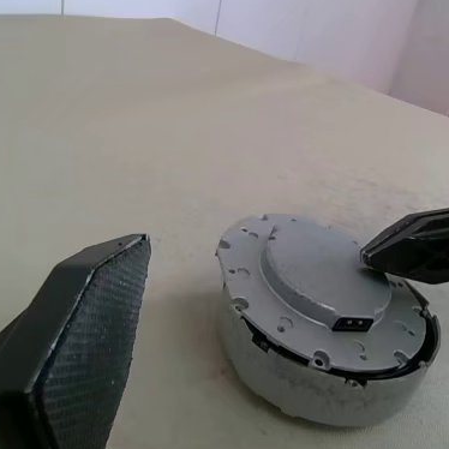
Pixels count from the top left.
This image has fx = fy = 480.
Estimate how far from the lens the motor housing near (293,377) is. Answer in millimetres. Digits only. 151
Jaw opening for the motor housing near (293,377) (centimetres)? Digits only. 9.1
